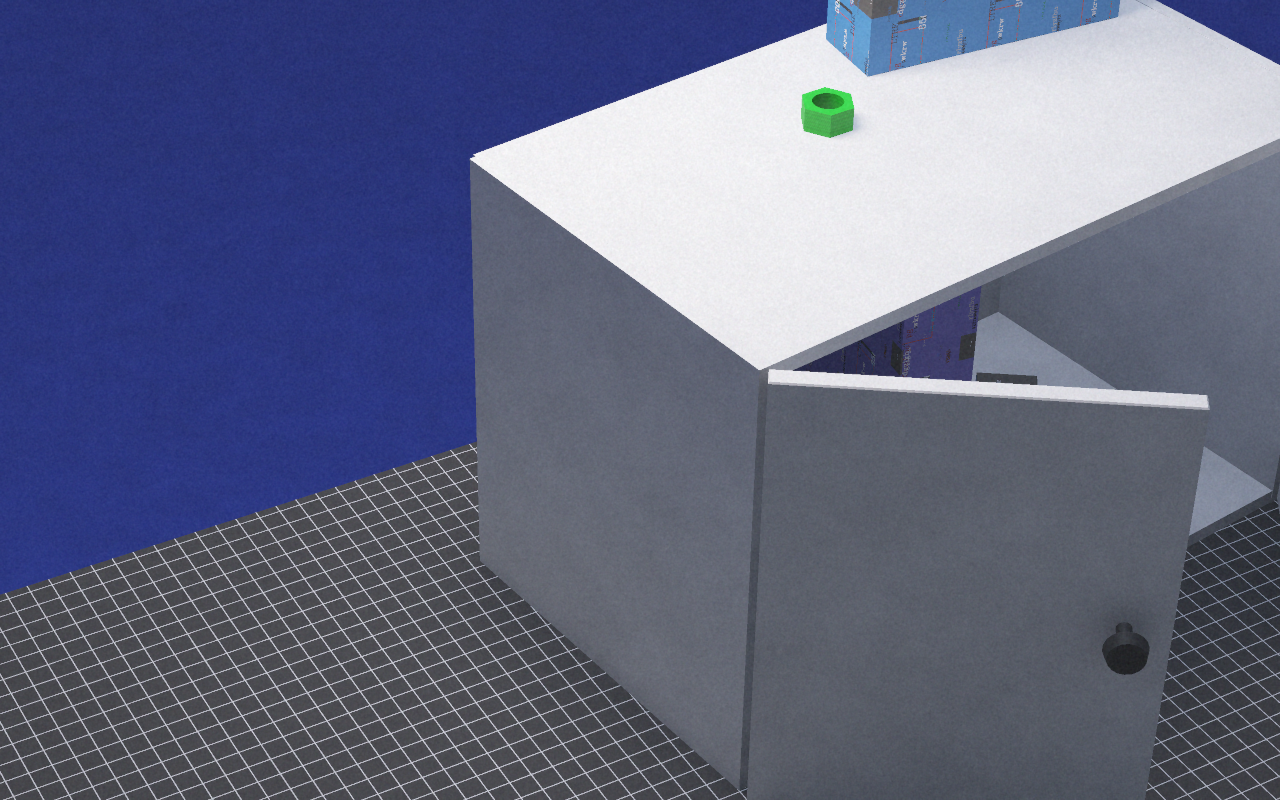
The camera is separated from pixel (978, 348) by 2.16 m.
The photo places pixel (930, 764) at a depth of 1.73 m.
In terms of distance to the camera, between pixel (328, 227) and pixel (611, 554) the larger belongs to pixel (328, 227).
